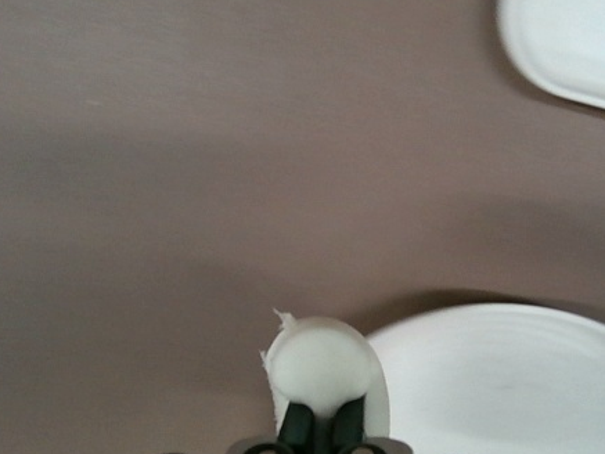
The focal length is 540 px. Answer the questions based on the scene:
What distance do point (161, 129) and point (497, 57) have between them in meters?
0.15

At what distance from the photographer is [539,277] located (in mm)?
225

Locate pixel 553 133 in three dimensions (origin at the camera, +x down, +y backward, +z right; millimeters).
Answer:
(-39, -213, 104)

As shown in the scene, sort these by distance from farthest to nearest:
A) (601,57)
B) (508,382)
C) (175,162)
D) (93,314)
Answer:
(93,314), (175,162), (508,382), (601,57)

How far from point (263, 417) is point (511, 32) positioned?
206mm

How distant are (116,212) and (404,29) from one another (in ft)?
0.51

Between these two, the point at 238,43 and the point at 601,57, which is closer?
the point at 601,57

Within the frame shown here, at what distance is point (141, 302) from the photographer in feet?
0.88

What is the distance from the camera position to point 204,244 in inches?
10.03

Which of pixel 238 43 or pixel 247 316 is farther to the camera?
pixel 247 316

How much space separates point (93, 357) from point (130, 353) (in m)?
0.02

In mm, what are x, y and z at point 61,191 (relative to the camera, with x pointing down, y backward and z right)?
(-17, -265, -112)

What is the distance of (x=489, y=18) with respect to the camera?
21.2 cm

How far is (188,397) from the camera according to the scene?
0.27 meters

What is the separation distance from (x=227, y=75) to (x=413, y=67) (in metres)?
0.08

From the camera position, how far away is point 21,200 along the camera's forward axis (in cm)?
27.1

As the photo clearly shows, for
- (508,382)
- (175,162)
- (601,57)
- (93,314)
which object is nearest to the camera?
(601,57)

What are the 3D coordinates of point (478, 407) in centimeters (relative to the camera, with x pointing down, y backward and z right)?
(8.3, -23.6, 8.0)

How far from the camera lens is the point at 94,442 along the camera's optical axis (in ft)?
0.94

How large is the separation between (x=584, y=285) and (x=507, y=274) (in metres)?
0.03

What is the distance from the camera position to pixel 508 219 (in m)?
0.22

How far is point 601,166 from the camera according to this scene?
0.21 meters
